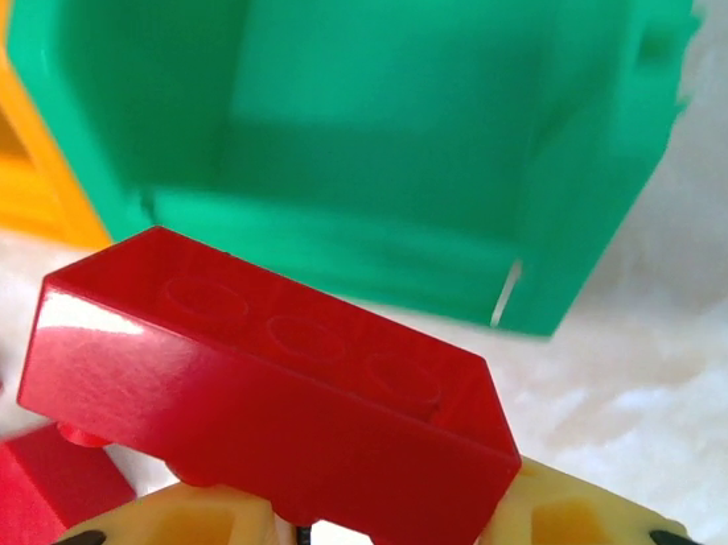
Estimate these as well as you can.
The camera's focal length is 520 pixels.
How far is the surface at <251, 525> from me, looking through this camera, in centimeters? 6.2 centimeters
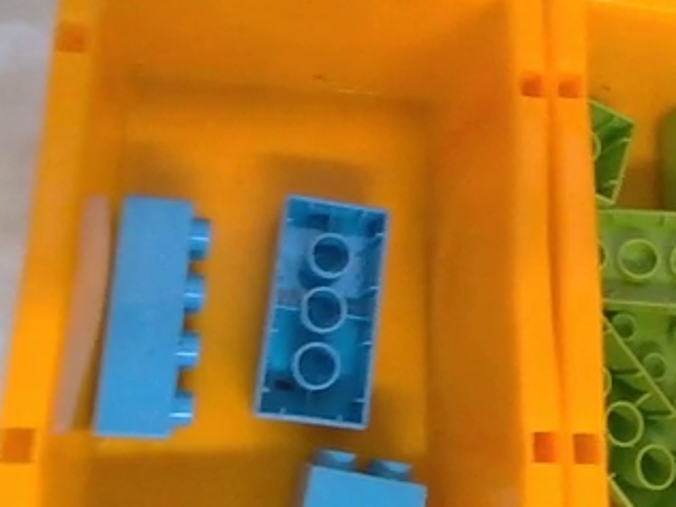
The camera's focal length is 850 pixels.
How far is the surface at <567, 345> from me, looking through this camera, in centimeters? 19.8 centimeters
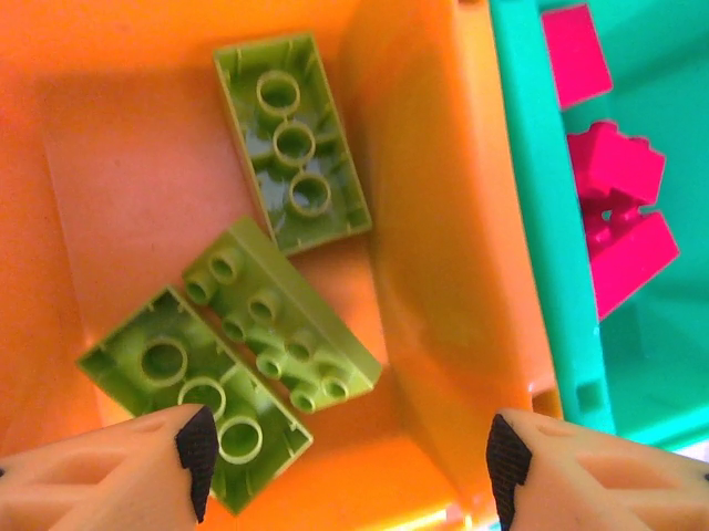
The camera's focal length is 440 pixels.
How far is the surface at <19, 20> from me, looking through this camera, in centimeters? 10.6 centimeters
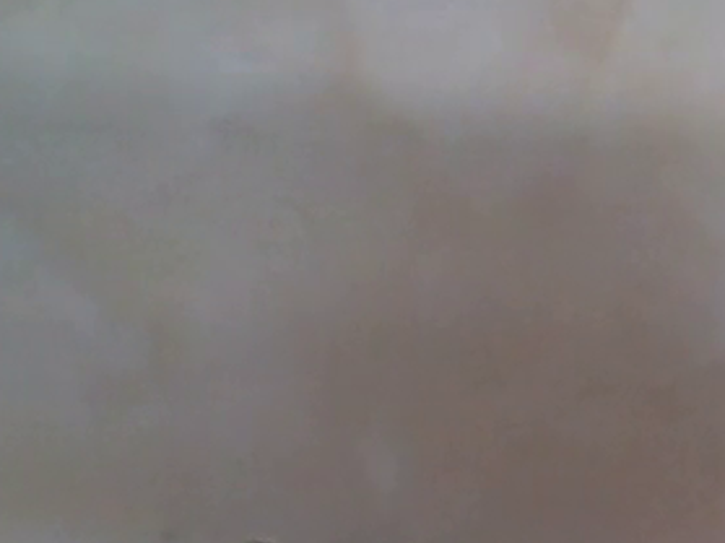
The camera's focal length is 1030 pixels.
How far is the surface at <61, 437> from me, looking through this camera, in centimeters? 11.5 centimeters
